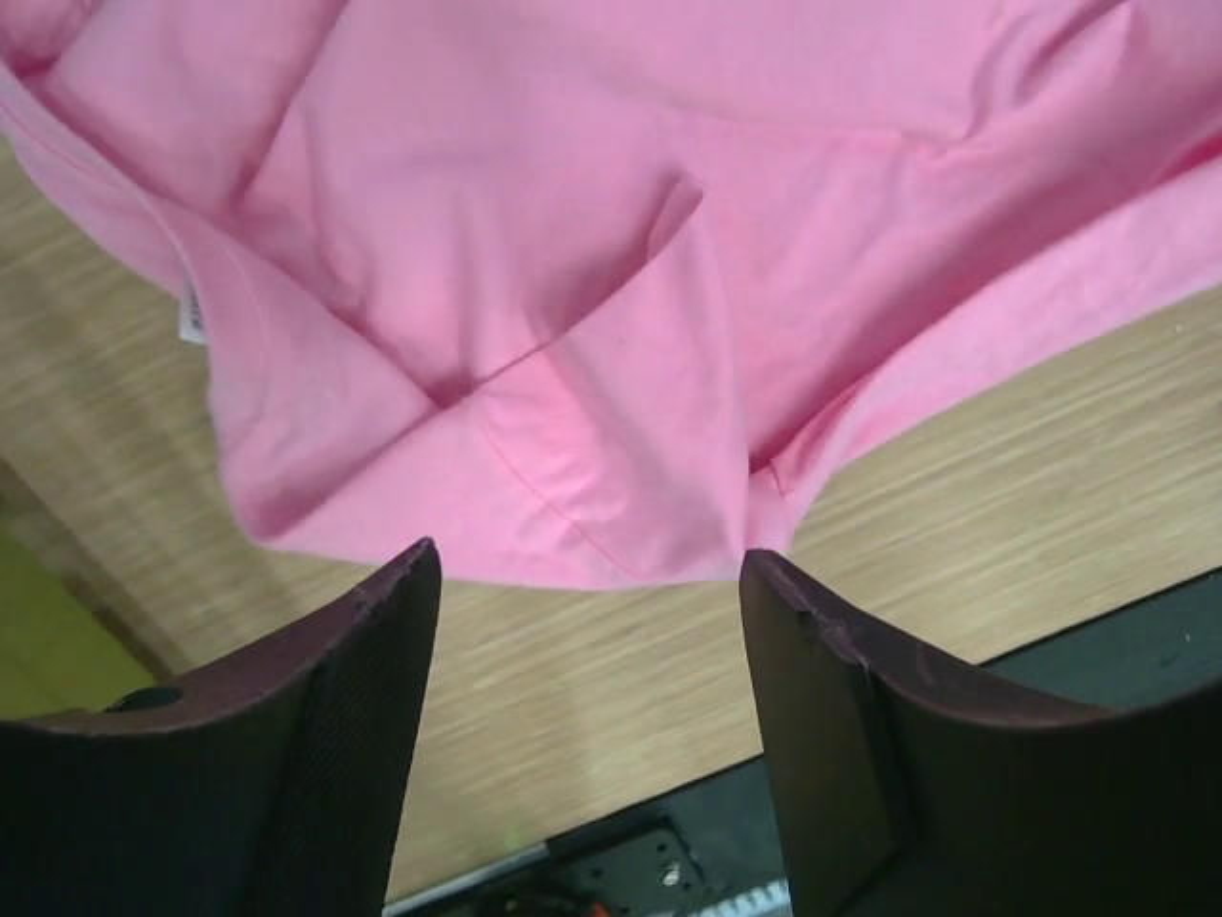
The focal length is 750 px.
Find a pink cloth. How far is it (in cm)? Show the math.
Position in the image: (566, 281)
Endpoints: (199, 294), (1184, 294)
Size in the image = 1184 - 199 = 985 px
True size: about 33.9 cm
Depth = focal length * true size / size in the image = 750 * 33.9 / 985 = 25.8 cm
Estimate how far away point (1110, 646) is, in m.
0.399
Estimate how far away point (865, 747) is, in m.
0.079
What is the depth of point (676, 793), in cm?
41.3
